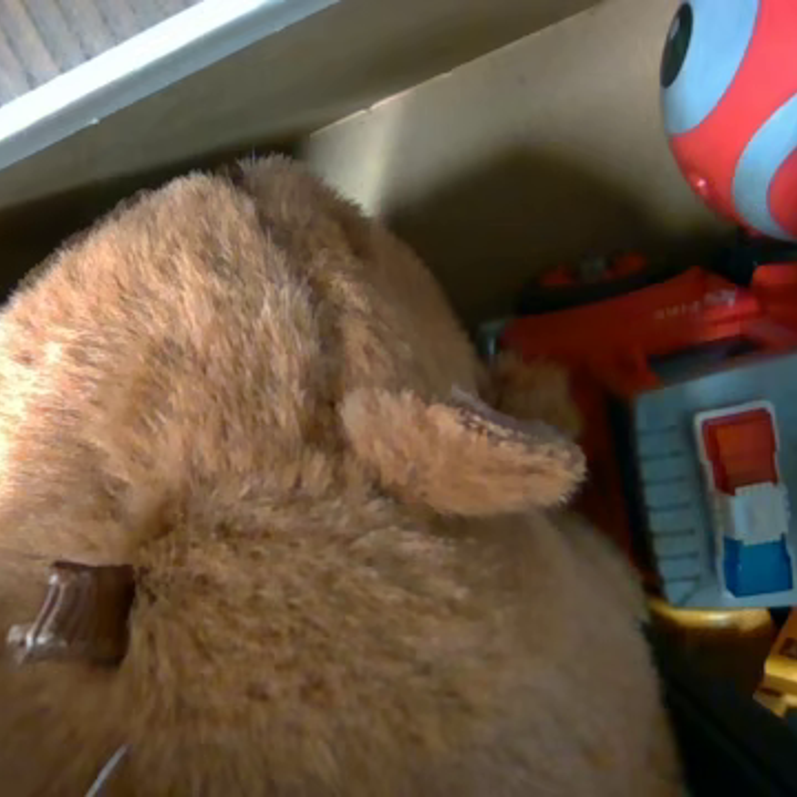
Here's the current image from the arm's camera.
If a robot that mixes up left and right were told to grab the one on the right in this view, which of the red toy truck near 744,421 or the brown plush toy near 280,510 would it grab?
the brown plush toy
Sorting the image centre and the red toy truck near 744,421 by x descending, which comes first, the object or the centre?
the object
